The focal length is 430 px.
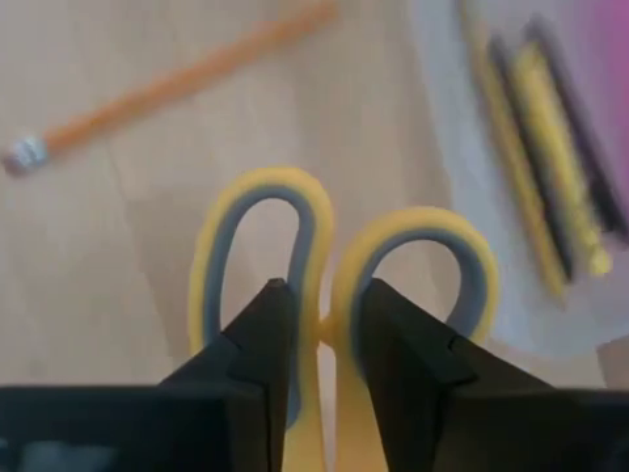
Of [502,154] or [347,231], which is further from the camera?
[502,154]

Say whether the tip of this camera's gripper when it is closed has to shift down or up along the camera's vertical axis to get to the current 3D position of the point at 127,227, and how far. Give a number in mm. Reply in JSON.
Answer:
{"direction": "up", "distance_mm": 22}

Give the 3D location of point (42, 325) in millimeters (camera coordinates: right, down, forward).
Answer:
(-117, 39, 172)

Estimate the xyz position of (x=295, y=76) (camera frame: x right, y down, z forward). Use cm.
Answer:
(-1.0, -8.2, 21.8)

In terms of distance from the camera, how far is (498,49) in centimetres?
25.8

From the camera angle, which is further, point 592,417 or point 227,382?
point 227,382

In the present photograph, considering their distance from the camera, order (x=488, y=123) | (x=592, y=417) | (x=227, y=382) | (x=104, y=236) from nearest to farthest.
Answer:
(x=592, y=417), (x=227, y=382), (x=104, y=236), (x=488, y=123)

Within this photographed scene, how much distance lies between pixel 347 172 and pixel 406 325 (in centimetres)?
15.2

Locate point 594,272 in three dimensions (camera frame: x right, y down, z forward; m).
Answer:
(0.165, 0.021, 0.265)

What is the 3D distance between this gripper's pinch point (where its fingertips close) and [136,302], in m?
0.112

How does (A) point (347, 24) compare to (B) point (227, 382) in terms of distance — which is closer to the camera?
(B) point (227, 382)

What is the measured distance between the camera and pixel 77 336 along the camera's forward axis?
177mm

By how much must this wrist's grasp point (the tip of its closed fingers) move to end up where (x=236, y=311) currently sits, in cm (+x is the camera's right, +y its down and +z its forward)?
(-3.8, 1.8, 9.1)

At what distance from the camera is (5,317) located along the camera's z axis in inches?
6.60

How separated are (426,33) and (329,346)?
0.209 meters

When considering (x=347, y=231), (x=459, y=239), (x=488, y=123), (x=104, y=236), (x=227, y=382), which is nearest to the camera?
(x=227, y=382)

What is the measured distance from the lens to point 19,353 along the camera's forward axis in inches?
6.63

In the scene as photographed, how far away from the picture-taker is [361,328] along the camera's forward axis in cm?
9.5

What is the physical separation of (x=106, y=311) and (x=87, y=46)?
12.1cm

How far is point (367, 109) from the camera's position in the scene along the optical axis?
0.757 feet

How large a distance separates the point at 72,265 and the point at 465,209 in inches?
8.04

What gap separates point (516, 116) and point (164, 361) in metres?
0.236

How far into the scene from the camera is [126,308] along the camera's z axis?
7.25 inches

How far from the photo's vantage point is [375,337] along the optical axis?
87mm

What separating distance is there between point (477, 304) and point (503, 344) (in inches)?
6.53

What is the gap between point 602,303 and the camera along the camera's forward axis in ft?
0.865

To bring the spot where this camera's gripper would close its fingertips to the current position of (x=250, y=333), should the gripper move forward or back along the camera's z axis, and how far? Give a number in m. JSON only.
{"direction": "back", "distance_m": 0.035}
